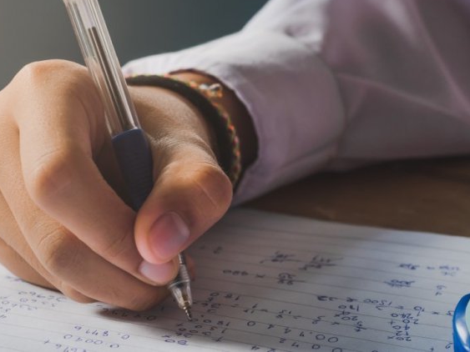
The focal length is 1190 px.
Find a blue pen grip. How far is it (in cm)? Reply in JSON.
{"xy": [134, 164], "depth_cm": 39.0}
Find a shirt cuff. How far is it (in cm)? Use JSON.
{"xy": [269, 101], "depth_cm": 50.0}
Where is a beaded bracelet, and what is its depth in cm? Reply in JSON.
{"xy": [208, 113], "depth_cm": 47.2}
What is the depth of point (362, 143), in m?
0.526
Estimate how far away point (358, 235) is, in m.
0.448
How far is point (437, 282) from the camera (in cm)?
40.7
